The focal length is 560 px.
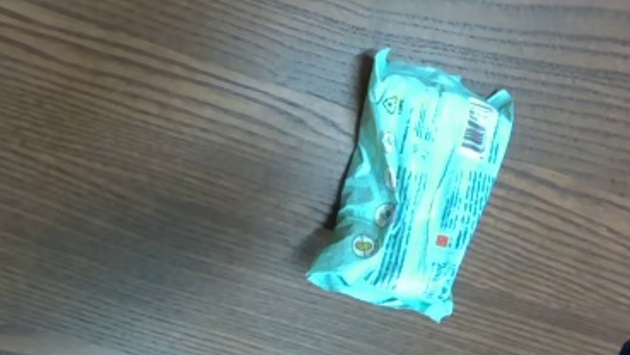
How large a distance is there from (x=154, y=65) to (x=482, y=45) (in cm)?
17.0

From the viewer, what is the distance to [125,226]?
0.932ft

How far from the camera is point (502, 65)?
0.984 feet

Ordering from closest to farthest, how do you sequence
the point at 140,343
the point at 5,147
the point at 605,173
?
the point at 5,147
the point at 140,343
the point at 605,173

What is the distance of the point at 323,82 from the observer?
0.944 ft

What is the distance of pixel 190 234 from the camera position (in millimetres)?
289

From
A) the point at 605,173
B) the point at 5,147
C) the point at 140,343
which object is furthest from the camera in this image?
the point at 605,173

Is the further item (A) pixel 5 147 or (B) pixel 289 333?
(B) pixel 289 333

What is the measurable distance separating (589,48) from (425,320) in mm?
172

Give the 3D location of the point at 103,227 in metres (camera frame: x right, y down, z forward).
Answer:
(-0.110, 0.026, 0.283)

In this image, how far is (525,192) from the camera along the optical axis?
312mm

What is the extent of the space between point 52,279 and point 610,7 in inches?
12.97

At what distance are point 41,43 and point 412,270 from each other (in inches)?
8.35

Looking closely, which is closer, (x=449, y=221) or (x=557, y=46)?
(x=449, y=221)

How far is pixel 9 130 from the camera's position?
269mm

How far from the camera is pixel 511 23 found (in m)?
0.297

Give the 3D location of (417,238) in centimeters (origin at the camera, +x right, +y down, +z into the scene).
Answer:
(4.9, 2.9, 27.1)

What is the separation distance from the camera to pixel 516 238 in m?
0.315

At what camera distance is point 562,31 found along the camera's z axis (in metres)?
0.302

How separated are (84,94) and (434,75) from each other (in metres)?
0.176

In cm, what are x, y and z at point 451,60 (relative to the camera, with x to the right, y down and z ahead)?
(7.1, -6.1, 29.5)

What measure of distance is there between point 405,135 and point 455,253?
6.2 centimetres

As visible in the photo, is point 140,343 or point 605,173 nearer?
point 140,343
